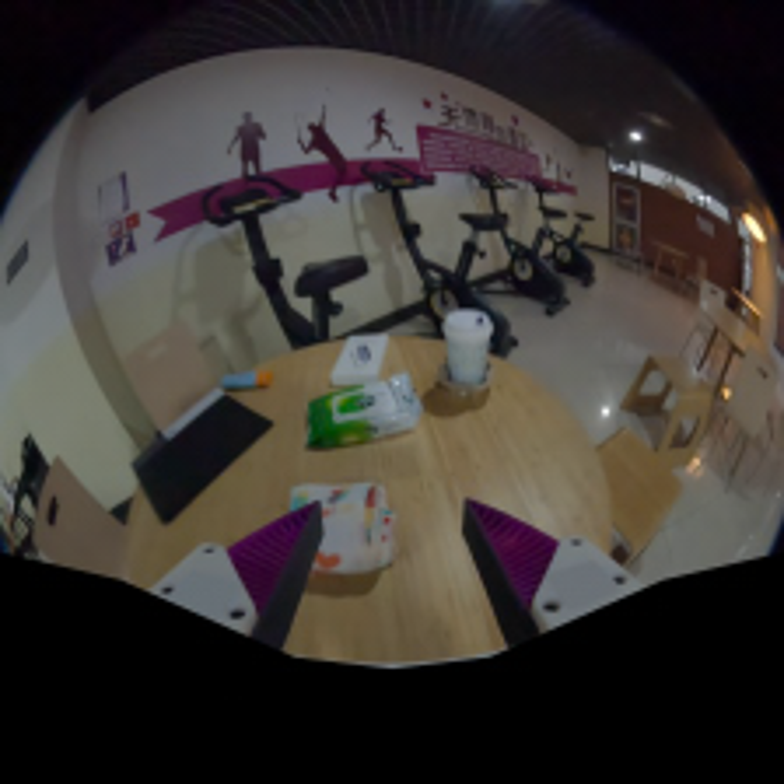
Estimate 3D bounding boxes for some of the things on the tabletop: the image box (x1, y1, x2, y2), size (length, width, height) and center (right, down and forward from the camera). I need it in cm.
1. patterned cloth pouch: [290, 483, 396, 574]; [14.9, 13.2, 7.0]; [-7.3, 17.6, 36.7] cm

